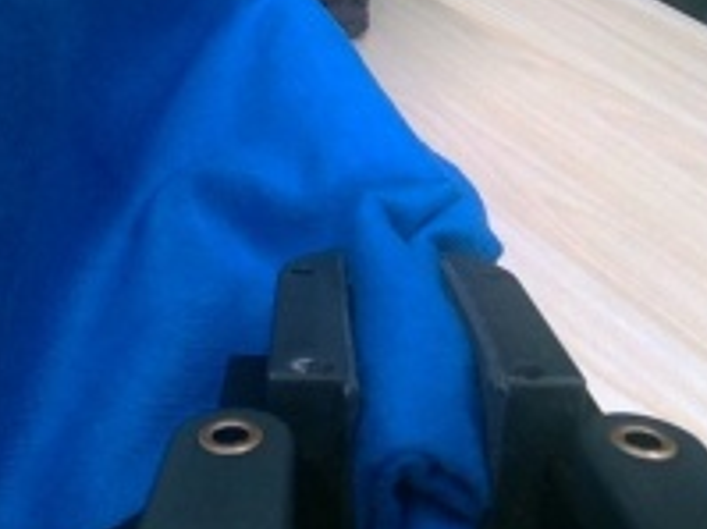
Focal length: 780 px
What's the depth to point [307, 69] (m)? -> Close to 0.124m.
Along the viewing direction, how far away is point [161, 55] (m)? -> About 0.121m.
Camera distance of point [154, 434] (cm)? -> Somewhere near 8.9cm.
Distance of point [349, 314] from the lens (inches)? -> About 3.3in.
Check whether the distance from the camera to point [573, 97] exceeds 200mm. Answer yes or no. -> yes
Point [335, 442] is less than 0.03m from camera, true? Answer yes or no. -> no
